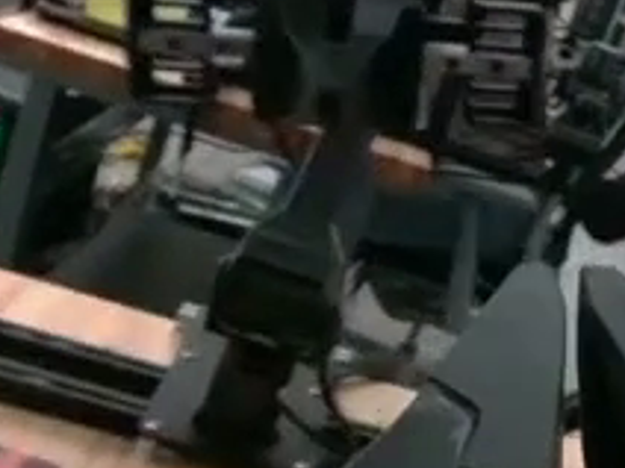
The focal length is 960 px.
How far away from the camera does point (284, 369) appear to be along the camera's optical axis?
2.336 feet

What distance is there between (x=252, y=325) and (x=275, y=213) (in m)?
0.08

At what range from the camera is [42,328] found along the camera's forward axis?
0.82 m

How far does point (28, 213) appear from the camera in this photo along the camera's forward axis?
2021 mm

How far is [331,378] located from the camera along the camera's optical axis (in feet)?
2.62

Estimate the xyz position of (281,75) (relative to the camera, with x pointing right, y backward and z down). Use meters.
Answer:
(-0.013, -0.446, -0.074)

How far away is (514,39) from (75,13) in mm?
1619

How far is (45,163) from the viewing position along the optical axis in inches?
78.40

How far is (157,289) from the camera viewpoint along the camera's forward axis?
2.17m

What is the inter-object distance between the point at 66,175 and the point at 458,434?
217.2 centimetres

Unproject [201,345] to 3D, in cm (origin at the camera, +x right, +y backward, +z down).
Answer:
(-8.4, -81.6, 8.9)

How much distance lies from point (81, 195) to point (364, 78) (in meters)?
1.99

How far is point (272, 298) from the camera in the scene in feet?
2.23

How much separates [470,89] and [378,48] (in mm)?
45

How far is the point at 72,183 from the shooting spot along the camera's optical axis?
2.26 m

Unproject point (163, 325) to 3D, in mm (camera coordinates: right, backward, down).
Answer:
(-123, -880, 77)

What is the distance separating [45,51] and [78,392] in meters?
1.11

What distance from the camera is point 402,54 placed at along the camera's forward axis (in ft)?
1.40
